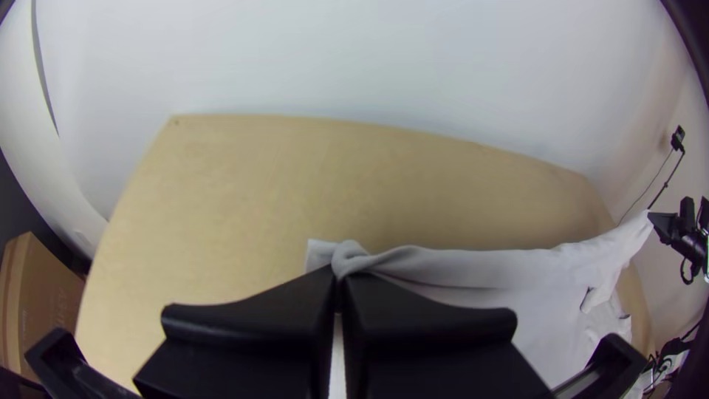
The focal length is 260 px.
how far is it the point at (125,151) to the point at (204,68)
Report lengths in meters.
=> 0.283 meters.
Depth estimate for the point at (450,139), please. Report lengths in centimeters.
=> 45.7 centimeters.
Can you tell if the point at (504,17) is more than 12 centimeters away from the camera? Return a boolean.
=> True
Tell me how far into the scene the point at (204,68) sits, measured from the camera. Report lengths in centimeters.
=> 32.8 centimeters.
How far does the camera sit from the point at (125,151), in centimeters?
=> 40.5 centimeters.
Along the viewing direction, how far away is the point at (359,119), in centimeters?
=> 44.7 centimeters.
